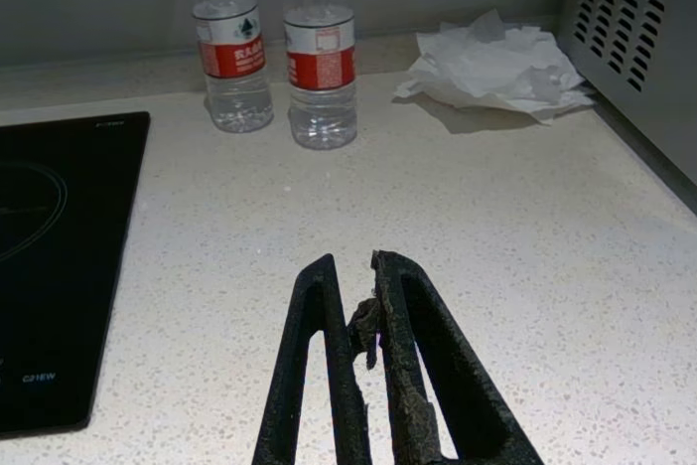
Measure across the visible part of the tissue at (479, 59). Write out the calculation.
True span ≈ 17.6 cm
Edge pixels: (420, 49), (582, 77)
Apparent span = sqrt((582 - 420)^2 + (77 - 49)^2) = 164 px
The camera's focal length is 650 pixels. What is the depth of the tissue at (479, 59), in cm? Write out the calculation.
Depth = focal length * true span / apparent span = 650 * 17.6 / 164 = 69.8 cm
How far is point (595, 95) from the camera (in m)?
0.684
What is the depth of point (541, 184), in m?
0.573
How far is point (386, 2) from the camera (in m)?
0.736
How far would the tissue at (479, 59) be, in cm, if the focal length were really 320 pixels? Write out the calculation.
Depth = focal length * true span / apparent span = 320 * 17.6 / 164 = 34.3 cm
